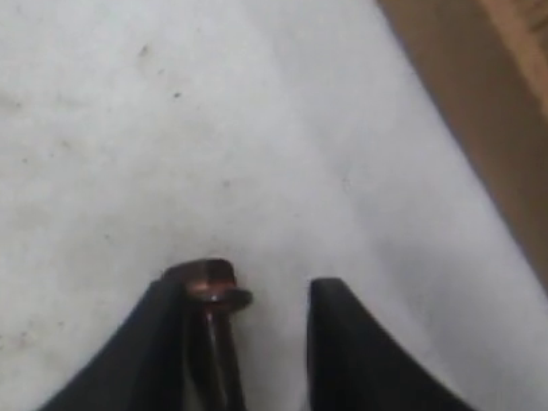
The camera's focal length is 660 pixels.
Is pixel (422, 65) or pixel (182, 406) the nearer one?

Pixel (182, 406)

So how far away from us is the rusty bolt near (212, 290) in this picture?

0.119m

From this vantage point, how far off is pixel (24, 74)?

0.131m

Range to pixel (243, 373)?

0.142m

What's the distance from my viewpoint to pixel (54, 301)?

0.134m

